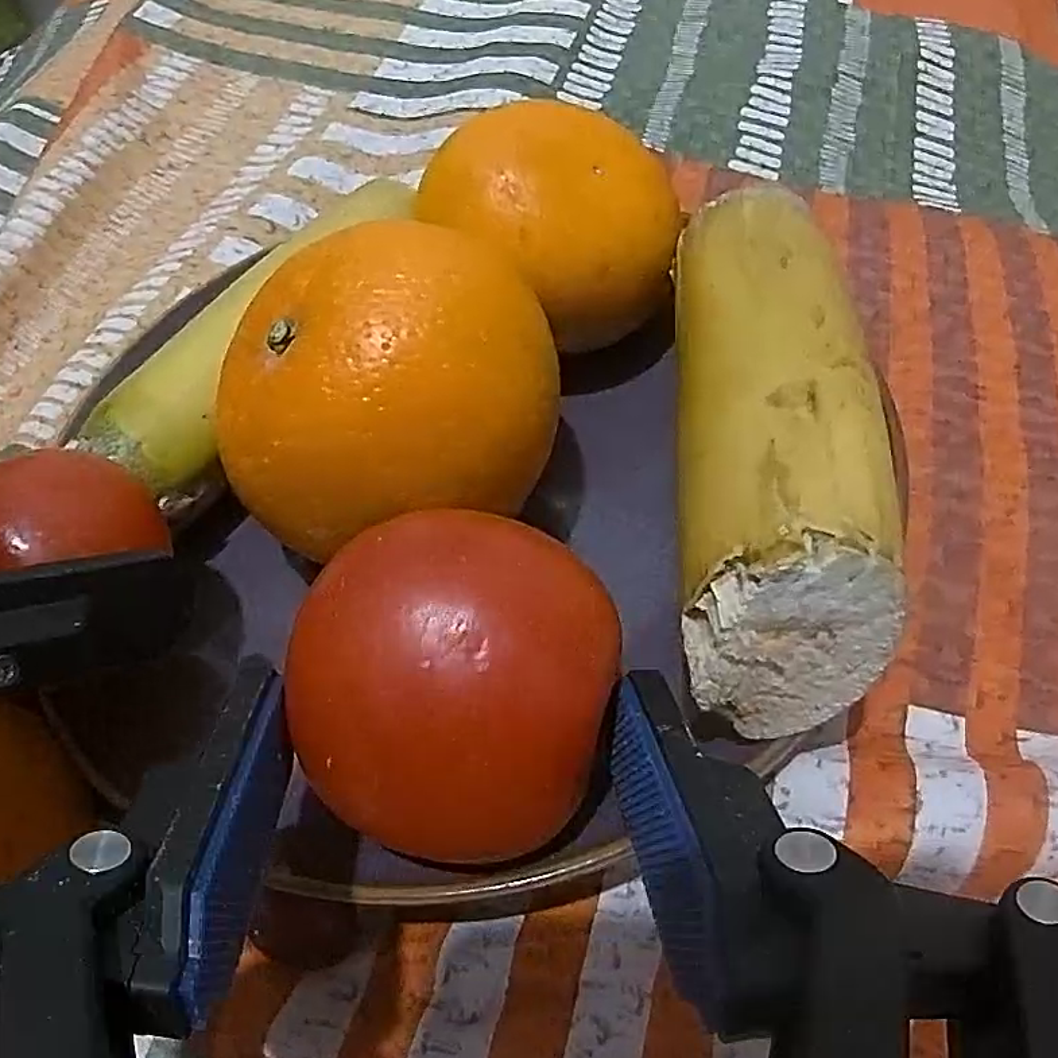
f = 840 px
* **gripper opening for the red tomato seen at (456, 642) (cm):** 4
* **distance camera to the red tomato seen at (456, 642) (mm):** 102
